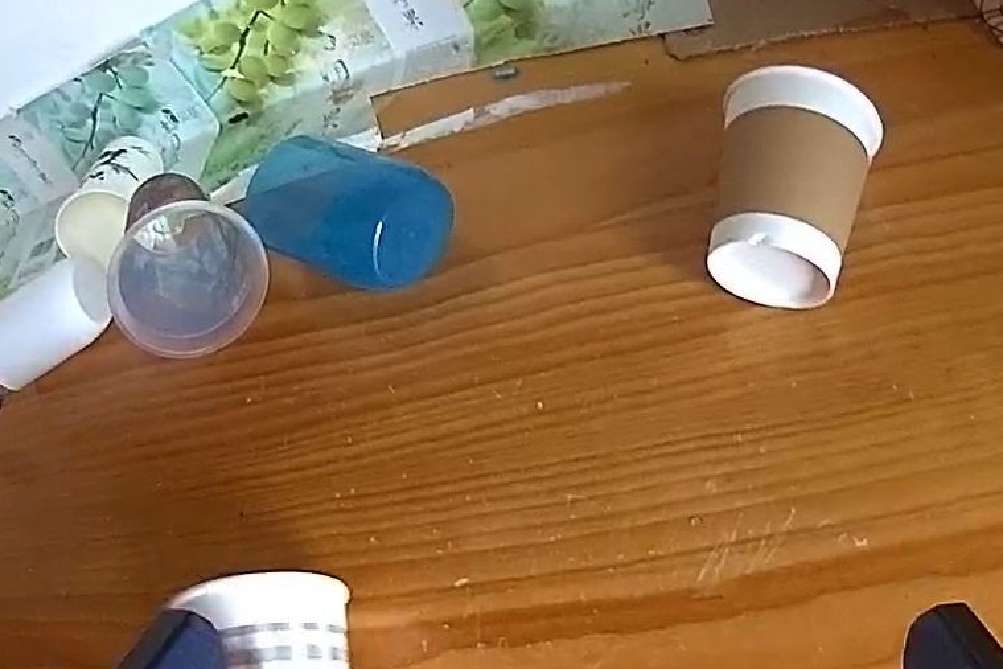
Going by the picture alone, is the brown-sleeved cup at 801,132 up or down from the white cup at 279,622? Select one.
(1) down
(2) up
2
Is the blue plastic tumbler too wide for the jaws at an opening of 1.6 inches?
(1) No
(2) Yes
2
The brown-sleeved cup at 801,132 is the destination. Which way should the white cup at 279,622 be pushed: left or right?
(1) left
(2) right
2
